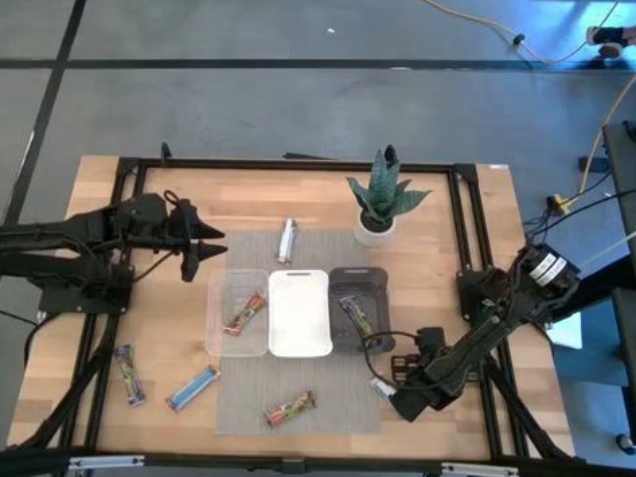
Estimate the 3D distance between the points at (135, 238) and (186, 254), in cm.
9.8
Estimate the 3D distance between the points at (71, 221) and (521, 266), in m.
0.764
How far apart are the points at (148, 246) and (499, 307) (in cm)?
62.0
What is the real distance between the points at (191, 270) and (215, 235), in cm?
13.2
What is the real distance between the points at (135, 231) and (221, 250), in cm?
18.2
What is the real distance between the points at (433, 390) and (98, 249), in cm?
64.0
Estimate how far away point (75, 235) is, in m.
0.751
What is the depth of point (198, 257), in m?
0.808
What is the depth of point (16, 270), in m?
0.811
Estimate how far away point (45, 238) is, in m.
0.740
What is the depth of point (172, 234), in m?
0.818
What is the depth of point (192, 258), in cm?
80.1
